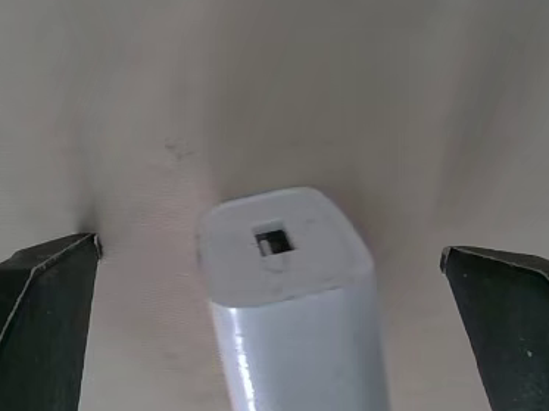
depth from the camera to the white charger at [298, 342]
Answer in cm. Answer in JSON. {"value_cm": 7.9}
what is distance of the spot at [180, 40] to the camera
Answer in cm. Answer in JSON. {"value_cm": 9.5}
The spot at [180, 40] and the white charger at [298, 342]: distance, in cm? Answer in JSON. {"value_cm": 5.2}
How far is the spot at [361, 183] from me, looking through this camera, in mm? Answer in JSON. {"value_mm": 112}
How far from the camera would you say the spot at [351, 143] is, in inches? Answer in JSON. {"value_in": 4.3}
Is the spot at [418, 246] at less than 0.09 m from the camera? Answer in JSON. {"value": false}
